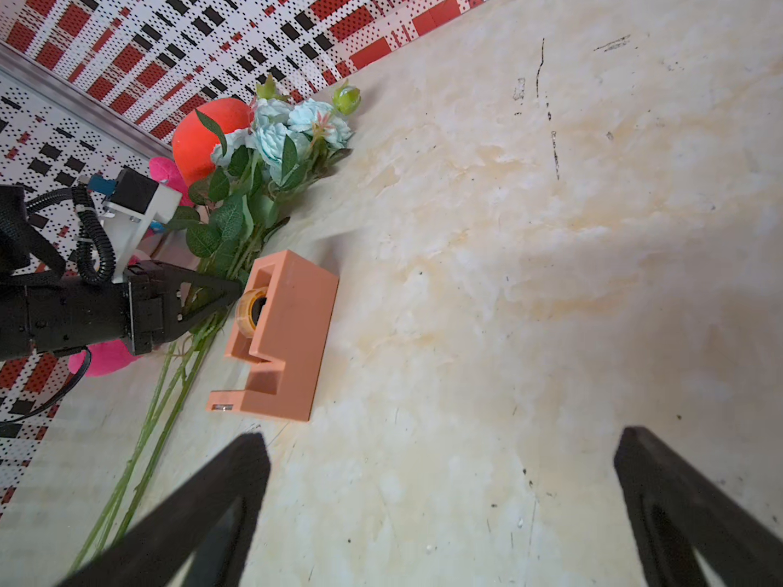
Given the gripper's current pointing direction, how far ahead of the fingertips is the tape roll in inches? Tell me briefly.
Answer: 6.8 inches more.
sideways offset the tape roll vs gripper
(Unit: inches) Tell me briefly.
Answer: That's 5.6 inches left.
